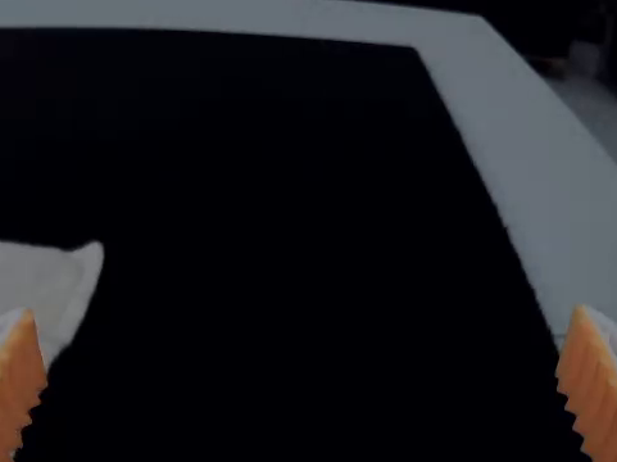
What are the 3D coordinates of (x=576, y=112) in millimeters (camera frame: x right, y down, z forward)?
(1158, -504, 2820)

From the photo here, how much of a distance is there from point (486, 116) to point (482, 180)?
177mm

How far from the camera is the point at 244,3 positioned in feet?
3.357

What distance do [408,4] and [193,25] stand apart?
2.453 m

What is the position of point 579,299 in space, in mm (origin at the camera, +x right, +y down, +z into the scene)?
(196, 50, 478)

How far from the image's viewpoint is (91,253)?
43.3 centimetres

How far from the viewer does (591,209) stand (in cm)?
59.4

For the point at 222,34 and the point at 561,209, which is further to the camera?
the point at 222,34

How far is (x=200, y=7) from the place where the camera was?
0.991 metres

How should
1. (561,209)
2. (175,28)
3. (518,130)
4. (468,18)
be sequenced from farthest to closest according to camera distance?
(468,18) → (175,28) → (518,130) → (561,209)

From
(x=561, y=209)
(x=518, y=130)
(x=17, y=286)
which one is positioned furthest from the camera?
(x=518, y=130)

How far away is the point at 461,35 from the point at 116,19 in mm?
504

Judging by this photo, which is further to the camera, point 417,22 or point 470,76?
point 417,22

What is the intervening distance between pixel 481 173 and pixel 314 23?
1.460 ft

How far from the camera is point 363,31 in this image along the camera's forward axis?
95.8cm

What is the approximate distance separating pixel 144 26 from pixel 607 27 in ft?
9.732

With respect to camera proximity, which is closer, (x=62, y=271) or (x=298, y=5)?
(x=62, y=271)

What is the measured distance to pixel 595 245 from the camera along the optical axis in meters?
0.544

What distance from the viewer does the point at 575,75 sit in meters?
3.290

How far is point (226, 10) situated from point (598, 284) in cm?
69.3

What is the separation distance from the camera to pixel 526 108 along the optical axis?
785 mm

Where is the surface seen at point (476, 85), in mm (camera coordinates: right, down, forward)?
(204, -175, 825)

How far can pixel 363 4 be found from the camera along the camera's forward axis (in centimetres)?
109.5
